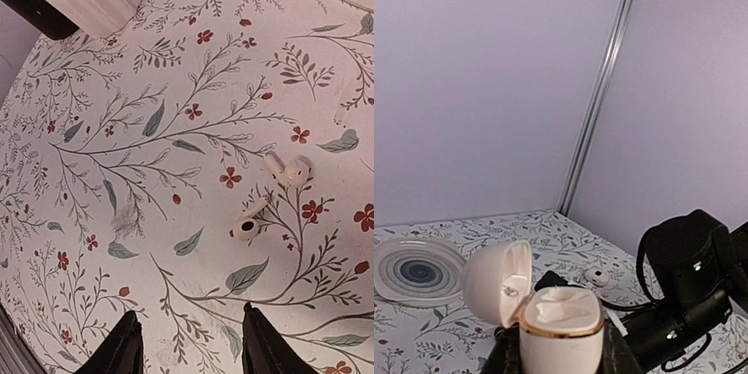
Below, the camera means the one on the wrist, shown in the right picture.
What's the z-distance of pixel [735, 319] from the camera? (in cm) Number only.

64.8

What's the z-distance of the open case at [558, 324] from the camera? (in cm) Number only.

7.1

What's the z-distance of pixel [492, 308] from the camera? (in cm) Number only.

7.7

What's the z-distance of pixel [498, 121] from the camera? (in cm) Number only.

74.9

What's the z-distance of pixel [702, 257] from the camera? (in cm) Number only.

23.0

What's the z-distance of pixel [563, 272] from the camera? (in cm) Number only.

68.2

